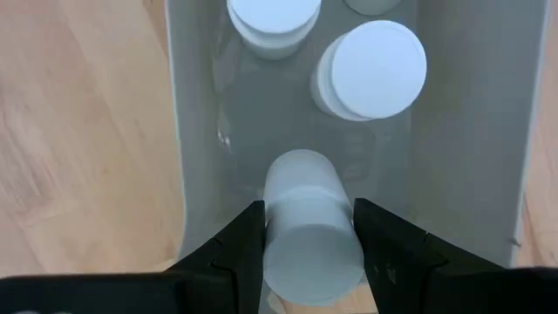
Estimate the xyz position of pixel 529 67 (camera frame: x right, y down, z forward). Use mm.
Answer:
(101, -38, 114)

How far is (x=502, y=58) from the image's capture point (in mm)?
123

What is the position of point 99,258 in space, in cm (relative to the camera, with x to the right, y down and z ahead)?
(-12.9, 7.0, 19.9)

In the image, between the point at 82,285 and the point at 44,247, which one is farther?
the point at 44,247

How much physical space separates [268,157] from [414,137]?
9.5cm

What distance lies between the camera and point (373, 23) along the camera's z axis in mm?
108

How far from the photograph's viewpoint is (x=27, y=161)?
0.610ft

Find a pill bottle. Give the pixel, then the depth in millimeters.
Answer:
[310,228], 88 millimeters

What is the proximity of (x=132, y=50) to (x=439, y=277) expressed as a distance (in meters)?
0.195

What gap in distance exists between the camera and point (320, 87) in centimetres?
13.0

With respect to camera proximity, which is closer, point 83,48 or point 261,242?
point 261,242

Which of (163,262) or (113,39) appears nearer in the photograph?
(113,39)

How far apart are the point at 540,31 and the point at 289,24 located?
10.1 cm

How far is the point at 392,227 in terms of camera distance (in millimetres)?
79

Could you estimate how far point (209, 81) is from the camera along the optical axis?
0.174m

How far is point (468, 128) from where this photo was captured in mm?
138

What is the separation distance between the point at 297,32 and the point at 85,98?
0.149m

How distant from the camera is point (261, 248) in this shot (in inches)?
3.45
